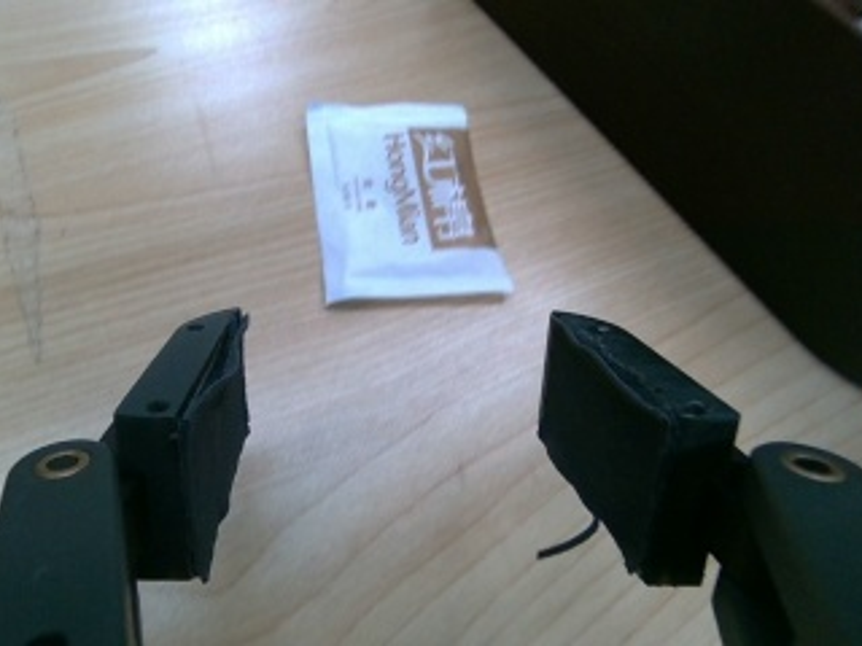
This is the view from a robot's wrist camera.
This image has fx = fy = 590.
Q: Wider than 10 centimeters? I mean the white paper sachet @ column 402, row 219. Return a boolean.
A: false
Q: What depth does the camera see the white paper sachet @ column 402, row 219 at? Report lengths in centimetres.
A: roughly 16.1 centimeters
